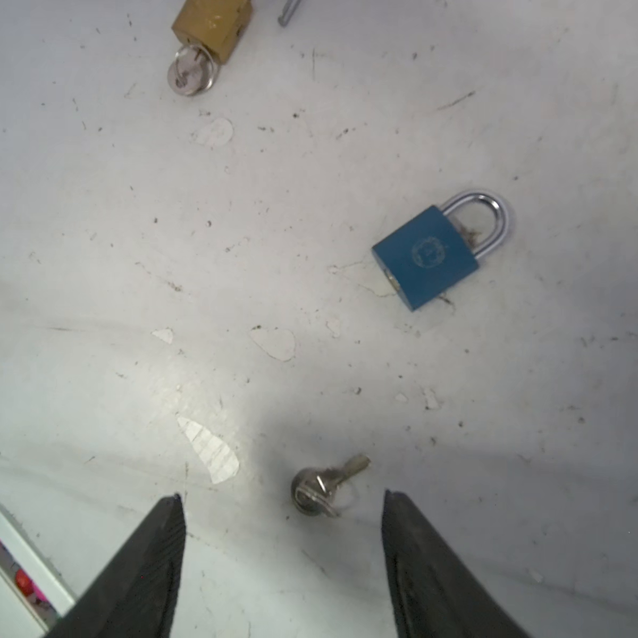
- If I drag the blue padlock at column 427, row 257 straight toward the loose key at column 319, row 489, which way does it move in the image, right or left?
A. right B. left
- B
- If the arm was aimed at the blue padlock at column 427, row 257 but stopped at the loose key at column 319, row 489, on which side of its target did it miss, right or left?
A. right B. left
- B
